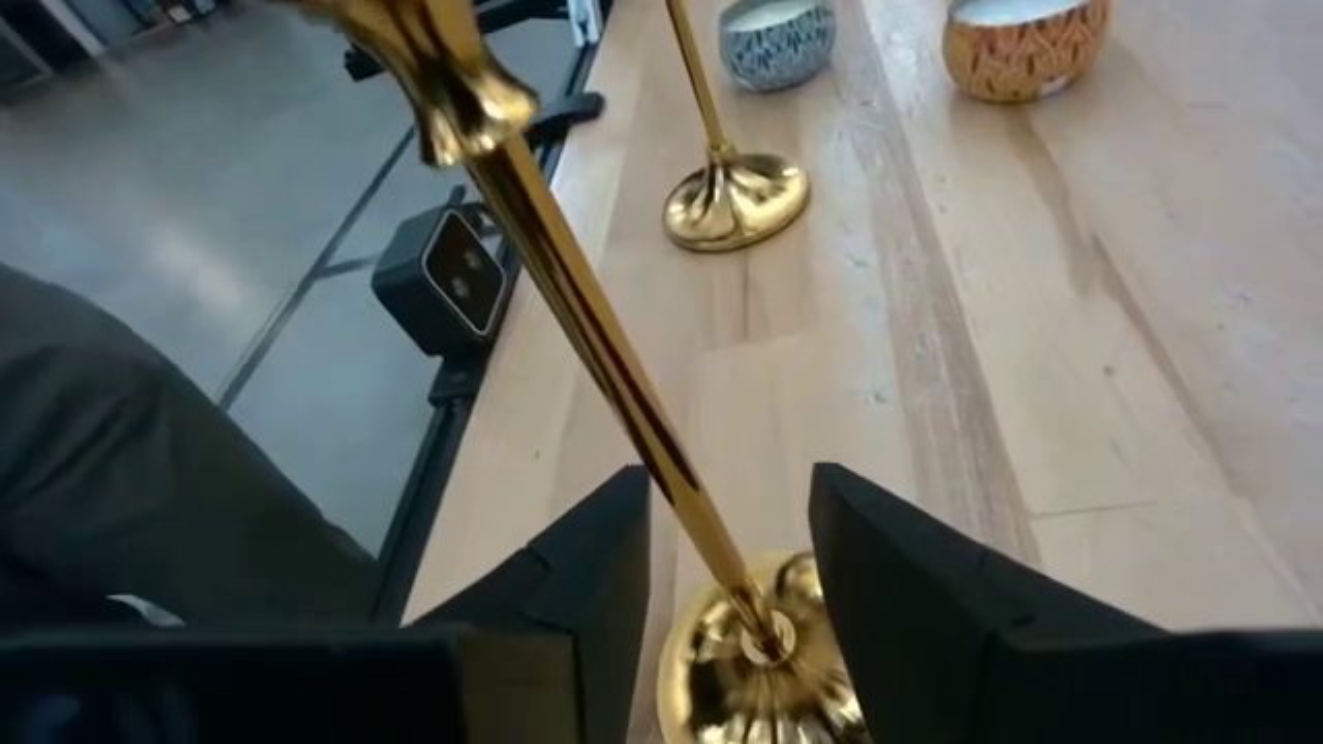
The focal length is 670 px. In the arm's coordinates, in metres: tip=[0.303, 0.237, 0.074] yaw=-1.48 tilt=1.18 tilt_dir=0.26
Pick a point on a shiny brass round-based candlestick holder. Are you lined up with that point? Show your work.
Shiny brass round-based candlestick holder: at (755, 689)
Going straight down, the gripper lands at: (822, 655)
Gap right in the picture ≈ -0.017 m
Gap up in the picture ≈ -0.006 m
Picture right, in the arm's axes = (cos(yaw), sin(yaw)) = (cos(-1.48), sin(-1.48)) = (0.091, -0.996)
Picture up, in the arm's axes = (-sin(yaw), cos(yaw)) = (0.996, 0.091)
Move = gap right × picture right + gap up × picture up = -0.017 × (0.091, -0.996) + (-0.006) × (0.996, 0.091) = (-0.008, 0.016) m
New position = tip + move = (0.303, 0.237) + (-0.008, 0.016) = (0.295, 0.253) m
Distance to move = √((-0.008)² + 0.016²) = 0.018 m
Lined up (within 0.02 m)? 0.018 < 0.02, so yes
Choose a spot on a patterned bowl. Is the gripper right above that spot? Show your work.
Patterned bowl: at (774, 52)
Going straight down, the gripper lands at: (822, 655)
Gap right in the picture ≈ 0.027 m (measured in the arm's xy plane; from this camera angle, the point appears left of the landing spot)
Gap up in the picture ≈ 0.291 m
Picture right, in the arm's axes = (cos(yaw), sin(yaw)) = (cos(-1.48), sin(-1.48)) = (0.091, -0.996)
Picture up, in the arm's axes = (-sin(yaw), cos(yaw)) = (0.996, 0.091)
Move = gap right × picture right + gap up × picture up = 0.027 × (0.091, -0.996) + 0.291 × (0.996, 0.091) = (0.292, 0.000) m
New position = tip + move = (0.303, 0.237) + (0.292, 0.000) = (0.595, 0.237) m
Distance to move = √(0.292² + 0.000²) = 0.292 m
Lined up (within 0.02 m)? 0.292 ≥ 0.02, so no
